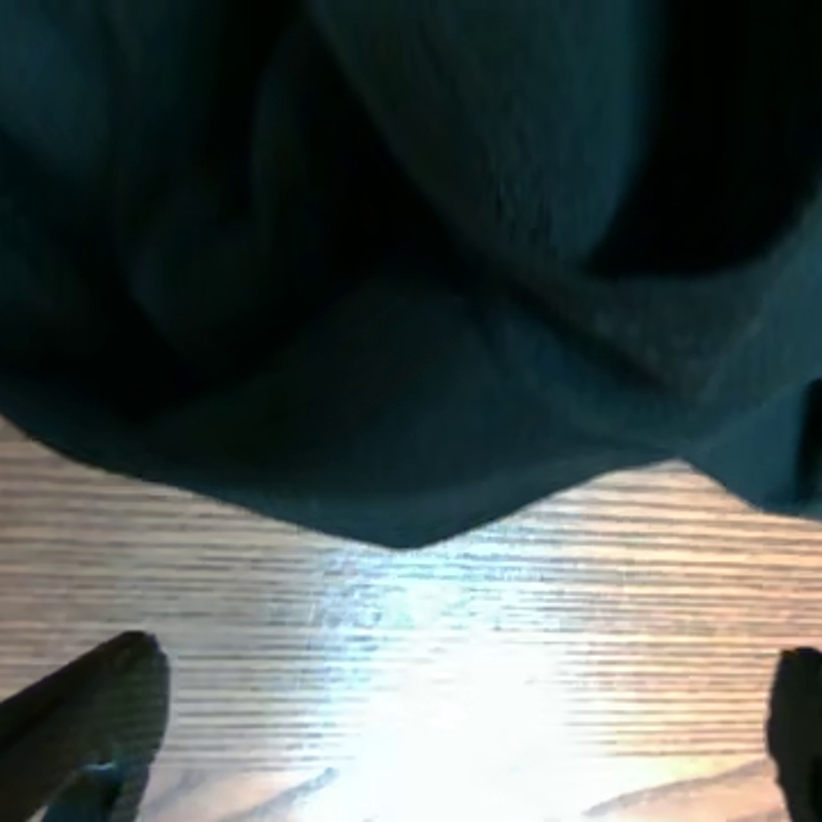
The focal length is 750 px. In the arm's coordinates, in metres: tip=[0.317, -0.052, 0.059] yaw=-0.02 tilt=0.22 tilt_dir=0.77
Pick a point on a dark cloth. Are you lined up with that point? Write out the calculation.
Dark cloth: pixel (188, 190)
Spot straight below the gripper: (419, 475)
Gap right in the image ≈ -0.041 m
Gap up in the image ≈ 0.058 m
Image right, in the arm's axes = (cos(yaw), sin(yaw)) = (cos(-0.02), sin(-0.02)) = (1.000, -0.020)
Image up, in the arm's axes = (-sin(yaw), cos(yaw)) = (0.020, 1.000)
Move = gap right · image right + gap up · image up = -0.041 · (1.000, -0.020) + 0.058 · (0.020, 1.000) = (-0.040, 0.059) m
Target = tip + move = (0.317, -0.052) + (-0.040, 0.059) = (0.277, 0.007) m
Length of the move = √((-0.040)² + 0.059²) = 0.071 m
Lined up (within 0.02 m)? 0.071 ≥ 0.02, so no
